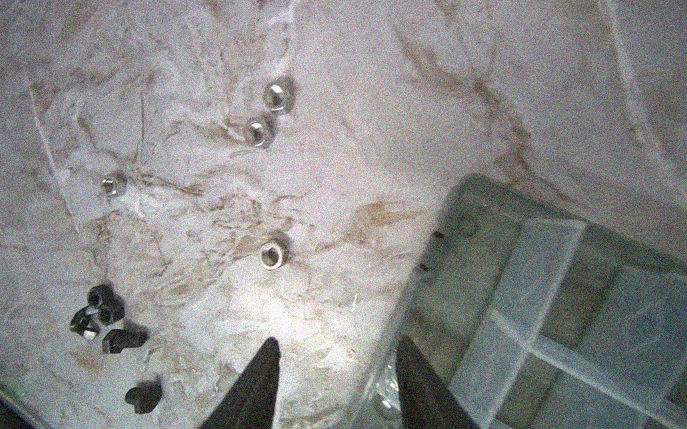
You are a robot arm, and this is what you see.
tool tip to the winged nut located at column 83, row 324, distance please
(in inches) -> 13.4
